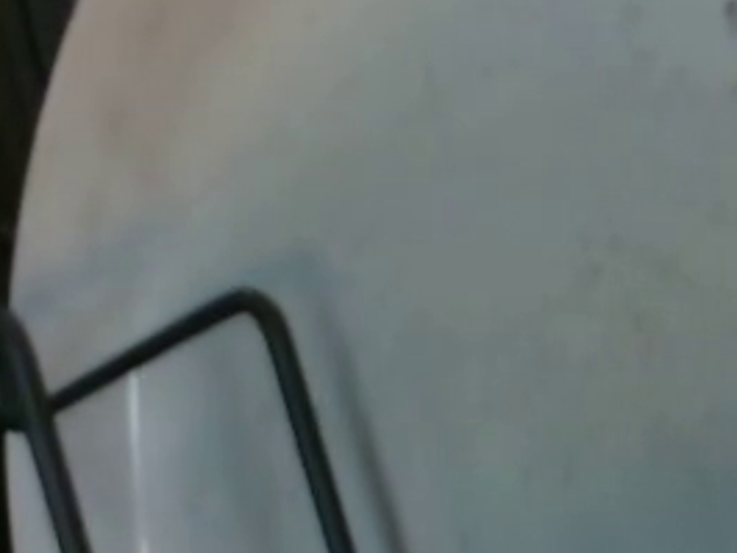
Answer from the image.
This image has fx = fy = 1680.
### What is the Euclidean distance between point (632, 373) and the plate near (721, 370)? Measure in centimeters.
1.1 centimetres.

### dist point (660, 195) to point (465, 243)? Measure in centimeters.
2.8 centimetres.

### Report the depth value at point (485, 318). Measure in centimeters.
18.3 centimetres.

### Work out how far the plate near (721, 370) is from the camera's viewpoint. Measure in centimeters.
15.9 centimetres.

### Please give distance of point (579, 318) from point (588, 487). Measure in centimeters.
1.8 centimetres.

### What's the camera's distance to point (588, 487)? Measure in centimeters.
17.3 centimetres.

### What distance separates point (632, 373) from the camera? Measure in centimeters.
16.8 centimetres.

